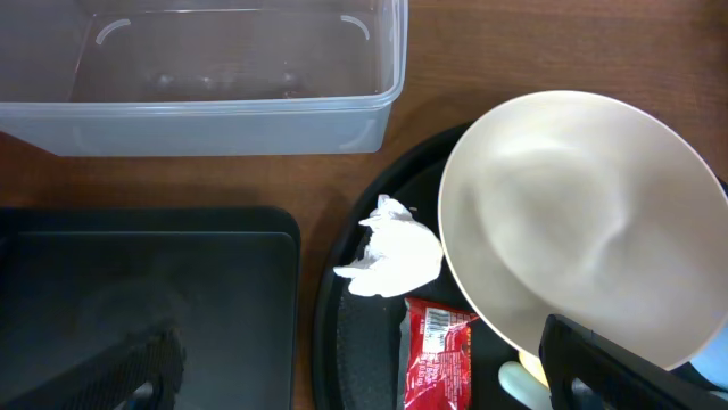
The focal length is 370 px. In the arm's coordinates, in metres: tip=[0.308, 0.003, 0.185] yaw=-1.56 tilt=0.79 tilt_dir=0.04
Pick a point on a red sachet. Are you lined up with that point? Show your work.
Red sachet: at (436, 330)
Where the gripper would land if it went straight down: (368, 336)
Offset right in the picture: about 0.048 m
Offset up in the picture: about 0.004 m
Picture right, in the arm's axes = (cos(yaw), sin(yaw)) = (cos(-1.56), sin(-1.56)) = (0.011, -1.000)
Picture up, in the arm's axes = (-sin(yaw), cos(yaw)) = (1.000, 0.011)
Move = offset right * picture right + offset up * picture up = 0.048 * (0.011, -1.000) + 0.004 * (1.000, 0.011) = (0.005, -0.048) m
New position = tip + move = (0.308, 0.003) + (0.005, -0.048) = (0.313, -0.045) m
Distance to move = sqrt(0.005^2 + (-0.048)^2) = 0.048 m
Lined up (within 0.02 m)? 0.048 >= 0.02, so no
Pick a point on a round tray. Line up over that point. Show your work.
Round tray: at (355, 349)
Where the gripper would land if it went straight down: (368, 336)
Offset right in the picture: about -0.010 m
Offset up in the picture: about -0.008 m
Picture right, in the arm's axes = (cos(yaw), sin(yaw)) = (cos(-1.56), sin(-1.56)) = (0.011, -1.000)
Picture up, in the arm's axes = (-sin(yaw), cos(yaw)) = (1.000, 0.011)
Move = offset right * picture right + offset up * picture up = -0.010 * (0.011, -1.000) + (-0.008) * (1.000, 0.011) = (-0.008, 0.010) m
New position = tip + move = (0.308, 0.003) + (-0.008, 0.010) = (0.300, 0.013) m
Distance to move = sqrt((-0.008)^2 + 0.010^2) = 0.013 m
Lined up before moving (within 0.02 m)? 0.013 < 0.02, so yes
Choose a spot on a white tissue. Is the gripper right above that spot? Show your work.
White tissue: at (400, 263)
Where the gripper would land if it went straight down: (368, 336)
Offset right in the picture: about 0.023 m
Offset up in the picture: about 0.049 m
Picture right, in the arm's axes = (cos(yaw), sin(yaw)) = (cos(-1.56), sin(-1.56)) = (0.011, -1.000)
Picture up, in the arm's axes = (-sin(yaw), cos(yaw)) = (1.000, 0.011)
Move = offset right * picture right + offset up * picture up = 0.023 * (0.011, -1.000) + 0.049 * (1.000, 0.011) = (0.049, -0.022) m
New position = tip + move = (0.308, 0.003) + (0.049, -0.022) = (0.357, -0.019) m
Distance to move = sqrt(0.049^2 + (-0.022)^2) = 0.054 m
Lined up (within 0.02 m)? 0.054 >= 0.02, so no
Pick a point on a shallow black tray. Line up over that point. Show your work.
Shallow black tray: at (109, 271)
Where the gripper would land if it went straight down: (368, 336)
Offset right in the picture: about -0.209 m
Offset up in the picture: about 0.046 m
Picture right, in the arm's axes = (cos(yaw), sin(yaw)) = (cos(-1.56), sin(-1.56)) = (0.011, -1.000)
Picture up, in the arm's axes = (-sin(yaw), cos(yaw)) = (1.000, 0.011)
Move = offset right * picture right + offset up * picture up = -0.209 * (0.011, -1.000) + 0.046 * (1.000, 0.011) = (0.044, 0.210) m
New position = tip + move = (0.308, 0.003) + (0.044, 0.210) = (0.352, 0.213) m
Distance to move = sqrt(0.044^2 + 0.210^2) = 0.215 m
Lined up before moving (within 0.02 m)? 0.215 >= 0.02, so no
